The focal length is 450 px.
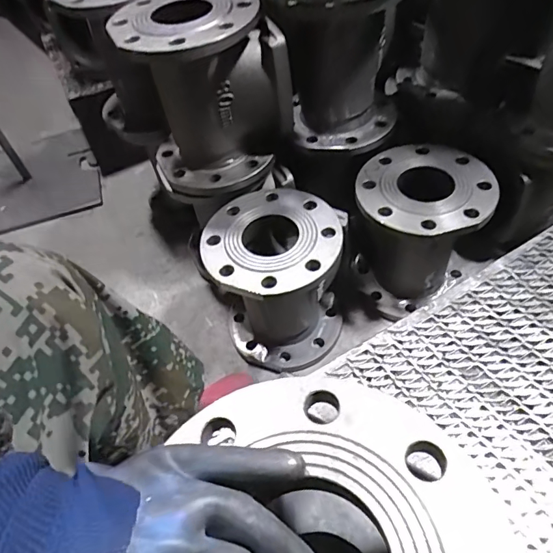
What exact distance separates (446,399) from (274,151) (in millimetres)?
424

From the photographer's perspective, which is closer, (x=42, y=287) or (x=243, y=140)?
(x=42, y=287)

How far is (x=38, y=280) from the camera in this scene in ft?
0.983

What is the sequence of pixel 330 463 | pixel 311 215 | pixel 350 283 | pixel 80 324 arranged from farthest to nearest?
pixel 350 283 → pixel 311 215 → pixel 80 324 → pixel 330 463

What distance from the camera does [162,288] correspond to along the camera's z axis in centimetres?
87.8

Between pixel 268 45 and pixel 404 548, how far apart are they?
54.3 centimetres

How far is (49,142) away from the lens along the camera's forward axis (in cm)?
113.1

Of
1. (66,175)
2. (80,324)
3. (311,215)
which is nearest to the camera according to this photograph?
(80,324)

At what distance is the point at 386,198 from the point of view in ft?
2.082

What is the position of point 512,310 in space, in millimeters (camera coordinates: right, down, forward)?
(279, 40, 531)

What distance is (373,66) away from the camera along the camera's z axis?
0.637 meters

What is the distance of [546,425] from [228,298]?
543 millimetres

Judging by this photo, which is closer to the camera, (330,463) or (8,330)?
(330,463)

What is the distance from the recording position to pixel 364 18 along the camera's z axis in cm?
53.9

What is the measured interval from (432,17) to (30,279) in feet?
2.195

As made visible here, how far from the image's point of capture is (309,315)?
0.722 m

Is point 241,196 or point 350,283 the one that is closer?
point 241,196

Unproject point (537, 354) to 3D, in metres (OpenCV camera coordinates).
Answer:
(0.287, 0.086, 0.495)

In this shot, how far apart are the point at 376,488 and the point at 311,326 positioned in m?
0.506

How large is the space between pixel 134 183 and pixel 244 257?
61.7 centimetres

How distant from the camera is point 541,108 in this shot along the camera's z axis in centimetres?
63.8

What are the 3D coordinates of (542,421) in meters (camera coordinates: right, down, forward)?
(0.268, 0.146, 0.453)

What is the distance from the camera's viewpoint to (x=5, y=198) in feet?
3.511
